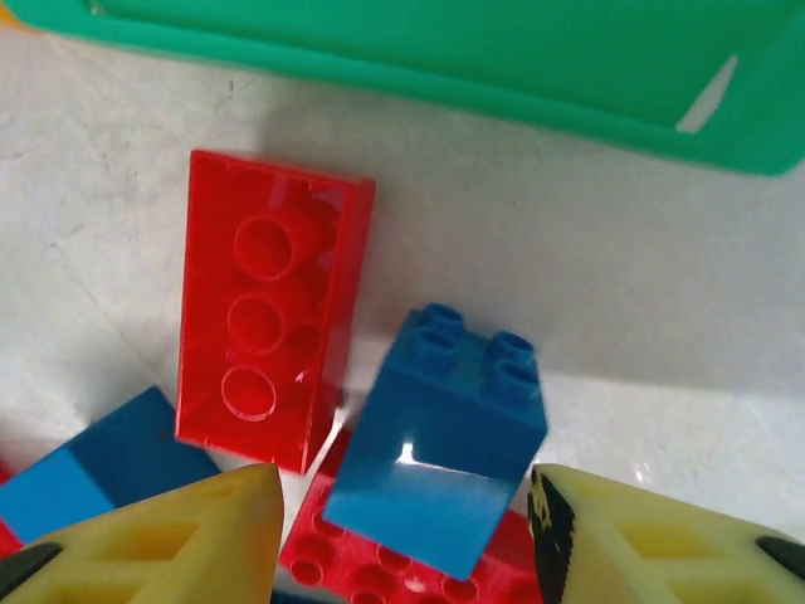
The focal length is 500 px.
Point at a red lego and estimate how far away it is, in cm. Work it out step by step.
Location: (271, 321)
Edges: (183, 300), (350, 328)
Span in the image = √((350 − 183)² + (328 − 300)²) = 169 px
Actual span ≈ 3.6 cm
Depth = focal length × actual span ÷ span in the image = 500 × 3.6 ÷ 169 = 10.7 cm
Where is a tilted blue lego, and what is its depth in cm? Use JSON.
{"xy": [435, 441], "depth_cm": 9.2}
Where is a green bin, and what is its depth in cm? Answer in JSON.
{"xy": [502, 63], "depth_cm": 6.5}
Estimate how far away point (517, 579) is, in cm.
10.9
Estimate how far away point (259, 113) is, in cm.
11.0
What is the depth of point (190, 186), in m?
0.094
